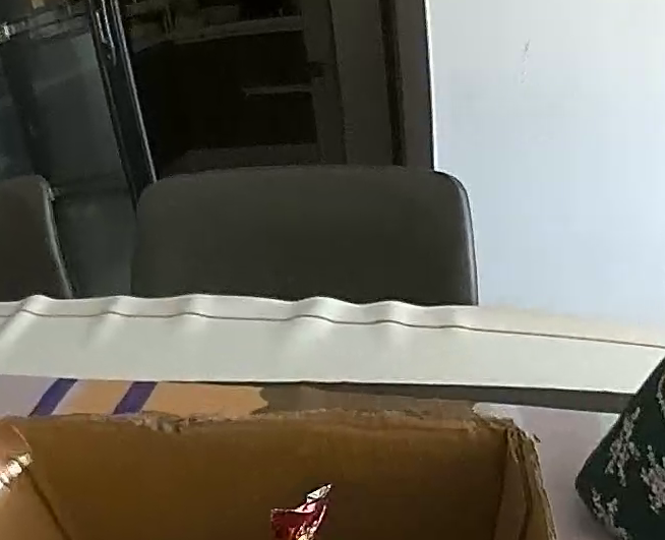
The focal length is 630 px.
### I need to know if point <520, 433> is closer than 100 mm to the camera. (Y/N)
N

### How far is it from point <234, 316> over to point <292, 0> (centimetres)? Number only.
308.9

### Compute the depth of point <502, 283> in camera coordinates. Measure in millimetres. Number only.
1385

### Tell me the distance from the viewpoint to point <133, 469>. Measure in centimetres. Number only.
25.5

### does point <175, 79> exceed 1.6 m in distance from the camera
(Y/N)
Y

